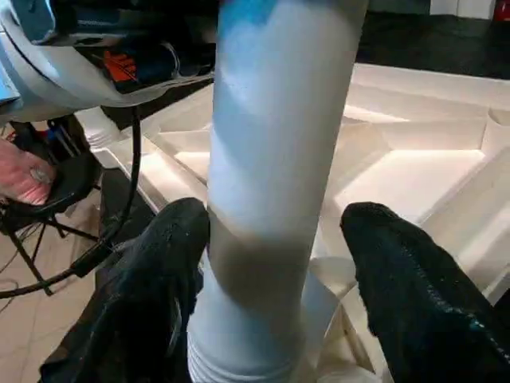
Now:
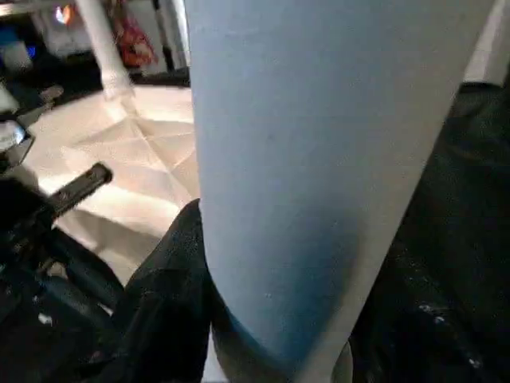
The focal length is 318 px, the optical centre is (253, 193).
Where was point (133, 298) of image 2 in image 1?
on the gripper
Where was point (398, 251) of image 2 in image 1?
on the gripper
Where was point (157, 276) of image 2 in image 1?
on the gripper
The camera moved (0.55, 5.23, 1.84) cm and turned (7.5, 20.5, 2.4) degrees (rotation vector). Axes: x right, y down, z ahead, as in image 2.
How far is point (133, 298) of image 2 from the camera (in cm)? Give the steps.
Same point in image 1: it moves with the camera, so can't triangulate
Estimated depth ≈ 6.2 cm
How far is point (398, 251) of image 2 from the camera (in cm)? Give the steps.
Same point in image 1: it moves with the camera, so can't triangulate
Estimated depth ≈ 7.6 cm
